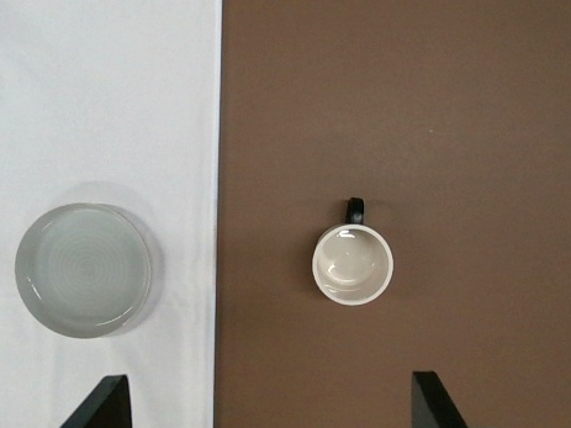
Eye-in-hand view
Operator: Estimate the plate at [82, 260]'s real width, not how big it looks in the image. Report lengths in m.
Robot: Probably around 0.185 metres.
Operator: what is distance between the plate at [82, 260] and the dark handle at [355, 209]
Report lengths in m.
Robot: I'd say 0.379 metres.
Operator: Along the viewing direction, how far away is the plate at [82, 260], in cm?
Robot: Around 65.1 centimetres.
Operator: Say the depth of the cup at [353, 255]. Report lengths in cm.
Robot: It's roughly 63.7 centimetres from the lens.
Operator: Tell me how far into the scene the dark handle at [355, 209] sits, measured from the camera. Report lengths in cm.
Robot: Close to 60.6 centimetres.
